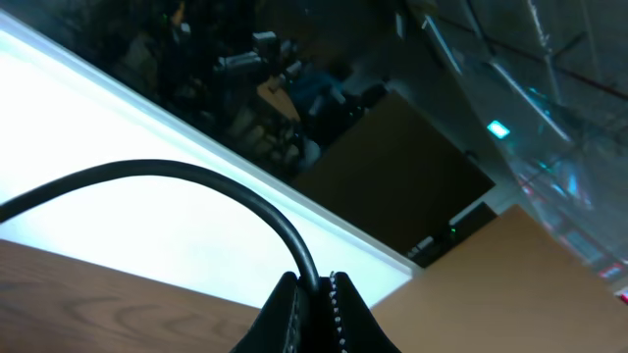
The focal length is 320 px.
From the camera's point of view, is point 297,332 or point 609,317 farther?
point 609,317

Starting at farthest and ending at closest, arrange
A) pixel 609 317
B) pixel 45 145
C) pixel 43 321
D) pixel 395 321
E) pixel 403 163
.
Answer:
pixel 403 163, pixel 395 321, pixel 609 317, pixel 43 321, pixel 45 145

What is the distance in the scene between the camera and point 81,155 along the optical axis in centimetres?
53.3

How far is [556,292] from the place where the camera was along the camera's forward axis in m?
0.805

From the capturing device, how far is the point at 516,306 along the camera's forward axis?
2.779 ft

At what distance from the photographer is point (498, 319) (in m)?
0.862

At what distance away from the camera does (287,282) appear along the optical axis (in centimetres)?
8.3

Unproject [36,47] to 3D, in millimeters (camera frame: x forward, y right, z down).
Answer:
(441, -391, -181)

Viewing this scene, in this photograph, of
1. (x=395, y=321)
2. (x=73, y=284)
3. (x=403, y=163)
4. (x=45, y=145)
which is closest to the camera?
(x=45, y=145)

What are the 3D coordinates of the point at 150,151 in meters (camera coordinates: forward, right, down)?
(0.562, -0.293, -0.045)

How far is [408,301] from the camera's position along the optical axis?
1.055m

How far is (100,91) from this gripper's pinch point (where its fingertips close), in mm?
541

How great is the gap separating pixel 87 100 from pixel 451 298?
3.377 feet

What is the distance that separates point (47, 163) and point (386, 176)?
3.605 feet

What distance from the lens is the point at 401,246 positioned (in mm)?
1153

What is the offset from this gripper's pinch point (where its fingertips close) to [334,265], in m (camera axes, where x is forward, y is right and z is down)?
(0.829, 0.053, 0.222)

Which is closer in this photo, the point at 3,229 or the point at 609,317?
the point at 3,229

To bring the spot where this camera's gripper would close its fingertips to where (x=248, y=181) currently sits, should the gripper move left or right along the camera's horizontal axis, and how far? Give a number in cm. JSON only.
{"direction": "left", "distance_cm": 13.9}

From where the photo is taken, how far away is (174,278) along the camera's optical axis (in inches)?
30.66

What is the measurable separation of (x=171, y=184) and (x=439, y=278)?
2.771ft

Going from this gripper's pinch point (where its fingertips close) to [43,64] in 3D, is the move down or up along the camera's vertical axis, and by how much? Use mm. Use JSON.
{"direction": "up", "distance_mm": 195}

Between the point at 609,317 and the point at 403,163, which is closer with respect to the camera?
the point at 609,317

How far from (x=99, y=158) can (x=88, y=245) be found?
0.223 m

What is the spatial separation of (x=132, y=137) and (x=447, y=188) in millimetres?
981

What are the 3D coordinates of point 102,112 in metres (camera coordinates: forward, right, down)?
(0.503, -0.340, -0.103)

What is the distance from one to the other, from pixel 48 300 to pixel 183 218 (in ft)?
0.878

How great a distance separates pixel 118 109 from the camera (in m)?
0.510
